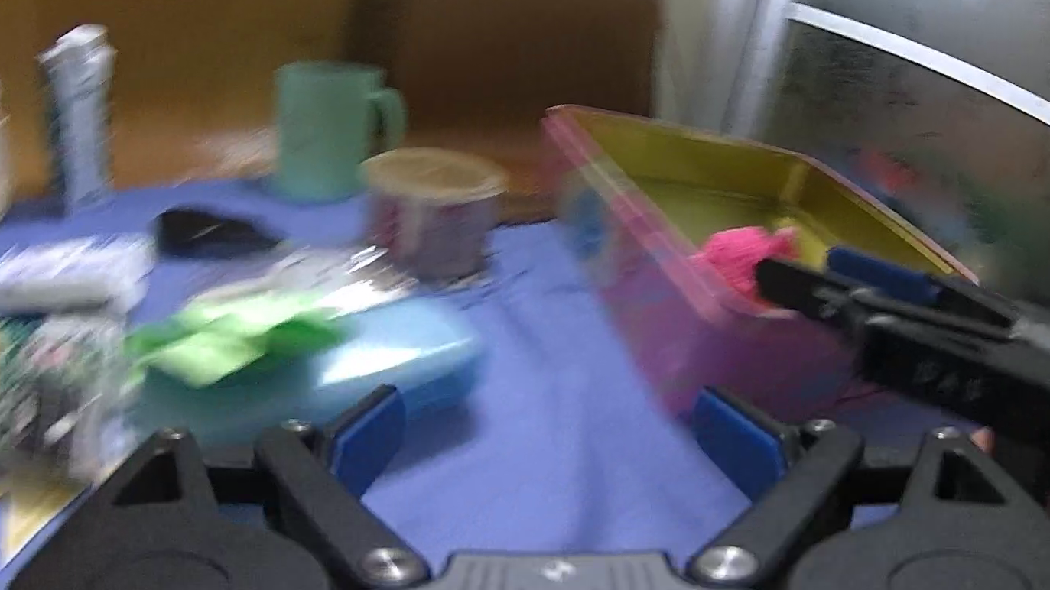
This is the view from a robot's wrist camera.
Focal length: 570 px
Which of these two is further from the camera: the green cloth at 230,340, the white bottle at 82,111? white bottle
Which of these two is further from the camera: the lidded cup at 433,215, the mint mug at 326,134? mint mug
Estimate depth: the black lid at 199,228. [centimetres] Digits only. 30.8
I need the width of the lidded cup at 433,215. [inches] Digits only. 3.1
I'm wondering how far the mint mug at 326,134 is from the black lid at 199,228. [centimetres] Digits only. 13.6
